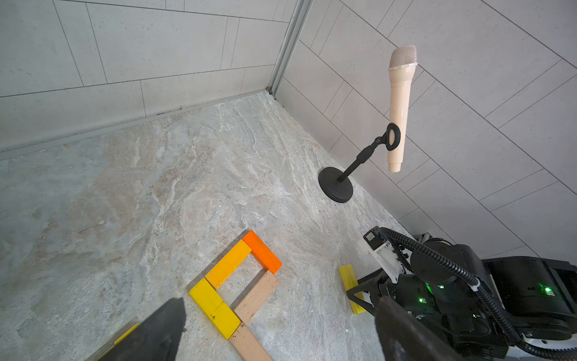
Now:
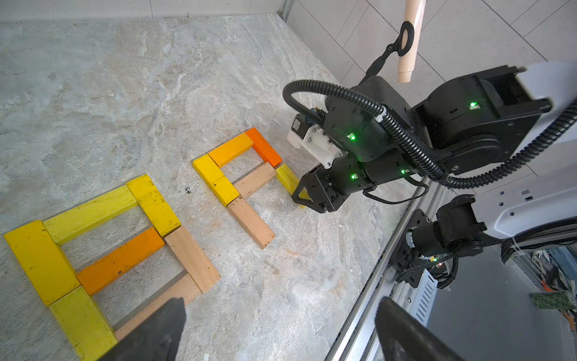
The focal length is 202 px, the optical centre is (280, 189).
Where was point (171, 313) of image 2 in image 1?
on the gripper
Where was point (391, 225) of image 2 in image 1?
hidden
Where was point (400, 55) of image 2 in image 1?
[389, 149]
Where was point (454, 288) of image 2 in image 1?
out of view
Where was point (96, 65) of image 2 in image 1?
[86, 188]
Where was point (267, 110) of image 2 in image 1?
[263, 203]
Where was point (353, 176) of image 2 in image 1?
moved
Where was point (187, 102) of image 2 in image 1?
[181, 212]
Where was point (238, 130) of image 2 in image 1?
[235, 234]
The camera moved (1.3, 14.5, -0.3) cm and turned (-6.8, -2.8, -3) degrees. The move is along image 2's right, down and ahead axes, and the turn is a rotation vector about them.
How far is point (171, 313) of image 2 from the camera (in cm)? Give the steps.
Match in image 1: it moves with the camera, so can't triangulate
Depth by eye: about 8.3 cm
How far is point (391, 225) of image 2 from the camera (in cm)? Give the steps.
Match in image 1: hidden, so can't triangulate
Depth by eye: about 47.4 cm
